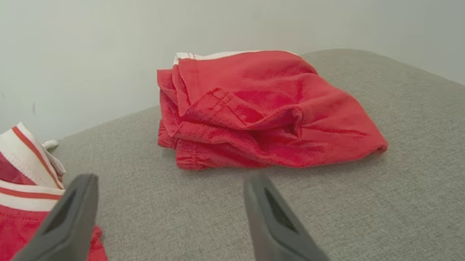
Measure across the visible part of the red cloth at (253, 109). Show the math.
Physical span ≈ 15.0 cm
Opposite edges: (161, 111), (361, 107)
Apparent span = √((361 - 161)² + (111 - 107)²) = 200 px
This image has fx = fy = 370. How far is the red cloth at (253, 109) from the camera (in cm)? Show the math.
Distance = focal length · physical span / apparent span = 370 · 15.0 / 200 = 27.8 cm
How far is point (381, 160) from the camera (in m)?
0.248
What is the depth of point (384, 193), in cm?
22.5
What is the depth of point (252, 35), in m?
0.568
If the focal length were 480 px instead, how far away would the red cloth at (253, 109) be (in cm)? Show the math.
Distance = focal length · physical span / apparent span = 480 · 15.0 / 200 = 36.0 cm
